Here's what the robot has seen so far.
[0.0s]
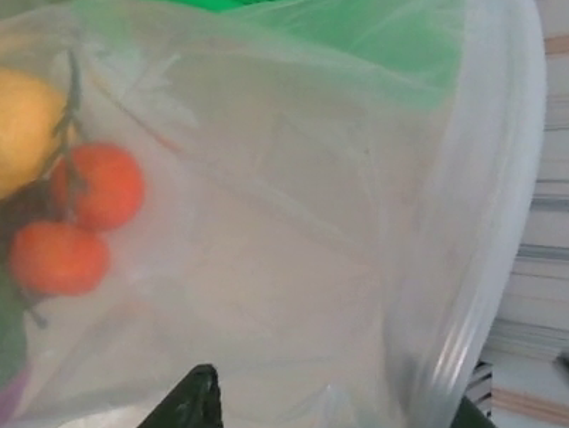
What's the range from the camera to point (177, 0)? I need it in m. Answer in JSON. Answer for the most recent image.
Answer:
{"value_m": 0.290}
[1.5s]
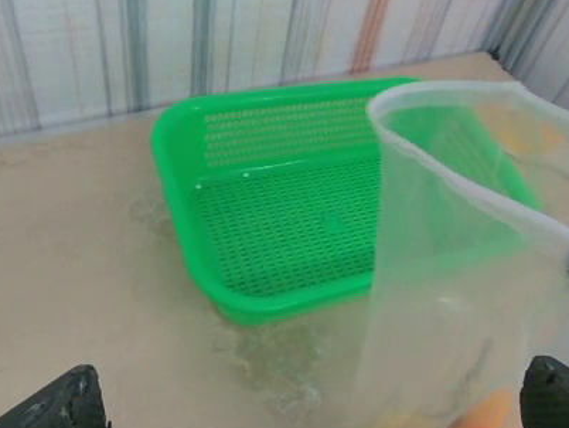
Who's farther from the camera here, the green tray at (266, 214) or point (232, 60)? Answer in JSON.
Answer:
{"value": "point (232, 60)"}
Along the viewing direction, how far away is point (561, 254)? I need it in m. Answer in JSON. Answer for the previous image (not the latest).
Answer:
{"value_m": 0.766}
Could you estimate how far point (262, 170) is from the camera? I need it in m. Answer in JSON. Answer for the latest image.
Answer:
{"value_m": 0.670}
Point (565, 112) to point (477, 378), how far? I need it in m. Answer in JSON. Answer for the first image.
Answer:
{"value_m": 0.405}
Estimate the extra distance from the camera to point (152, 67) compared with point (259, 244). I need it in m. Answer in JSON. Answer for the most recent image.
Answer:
{"value_m": 0.096}
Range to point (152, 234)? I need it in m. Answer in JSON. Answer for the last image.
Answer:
{"value_m": 0.594}
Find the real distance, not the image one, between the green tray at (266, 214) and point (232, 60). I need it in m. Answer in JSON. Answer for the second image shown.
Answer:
{"value_m": 0.243}
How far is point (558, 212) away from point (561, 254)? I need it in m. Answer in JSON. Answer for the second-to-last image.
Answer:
{"value_m": 0.060}
